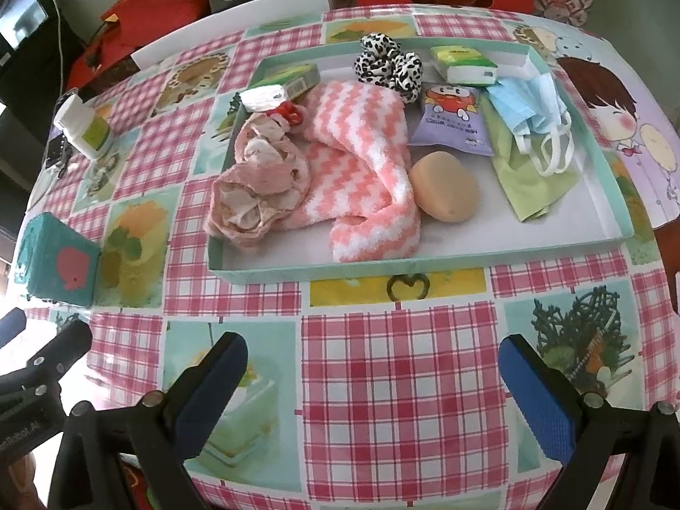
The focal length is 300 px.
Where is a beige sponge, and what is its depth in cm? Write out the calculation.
Position in the image: (444, 186)
Endpoints: (415, 158), (470, 218)
Apparent span = √((470 − 415)² + (218 − 158)²) = 81 px
Physical span ≈ 5.3 cm
Distance = focal length × physical span / apparent span = 300 × 5.3 / 81 = 19.6 cm
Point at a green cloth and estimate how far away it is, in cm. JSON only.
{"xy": [532, 174], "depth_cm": 19.5}
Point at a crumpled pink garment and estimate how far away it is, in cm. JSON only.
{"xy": [262, 180], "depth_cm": 17.7}
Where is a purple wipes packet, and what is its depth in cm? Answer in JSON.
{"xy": [450, 119], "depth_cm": 20.6}
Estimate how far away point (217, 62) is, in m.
0.319
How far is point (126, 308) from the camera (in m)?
0.201
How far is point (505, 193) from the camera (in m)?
0.202
